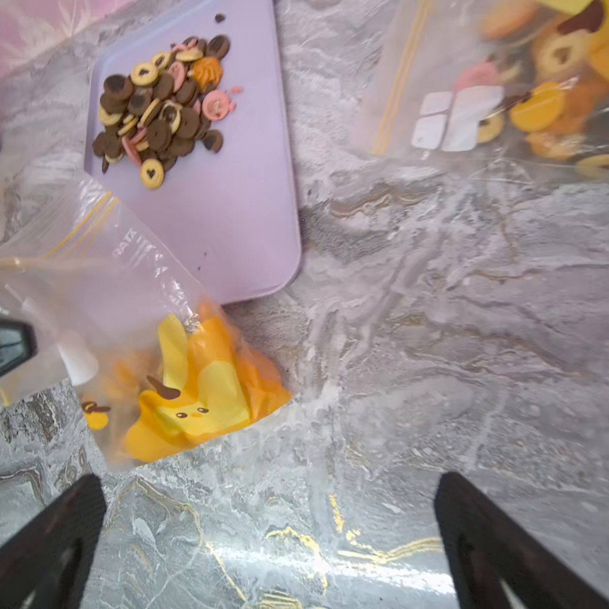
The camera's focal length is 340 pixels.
Prompt: With fingertips that can travel 0.5 metres in a straight line, would the gripper manage to reach the lilac tray at (222, 210)?
Response: Yes.

Prompt: which way from the jaws is the ziploc bag at (171, 381) in the image, right or left?
Response: left

Prompt: Is the lilac tray at (222, 210) closer to the camera or farther from it than the ziploc bag at (171, 381)?
Response: farther

Prompt: In the image, going from the lilac tray at (222, 210) to the ziploc bag at (171, 381), is the direction up or down?
Response: down

